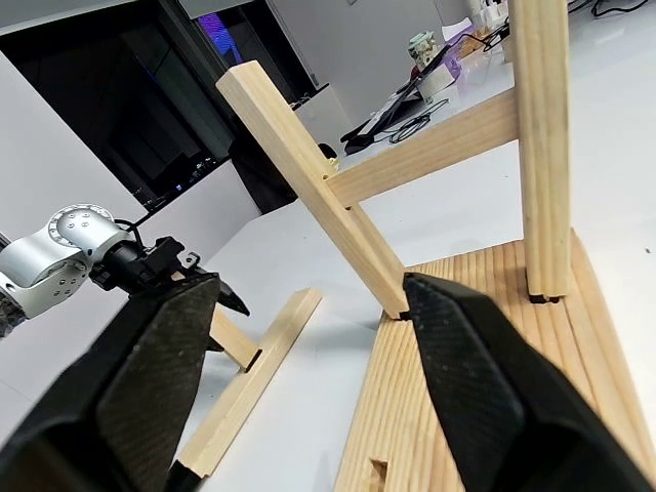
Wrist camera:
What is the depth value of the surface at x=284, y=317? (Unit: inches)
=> roughly 14.5 inches
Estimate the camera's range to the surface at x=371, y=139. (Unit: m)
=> roughly 0.882 metres
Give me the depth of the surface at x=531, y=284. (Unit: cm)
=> roughly 18.5 centimetres
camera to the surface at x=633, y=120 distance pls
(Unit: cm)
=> roughly 29.2 centimetres
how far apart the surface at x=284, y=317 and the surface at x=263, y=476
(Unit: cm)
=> roughly 16.7 centimetres
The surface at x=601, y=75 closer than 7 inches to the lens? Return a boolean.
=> false
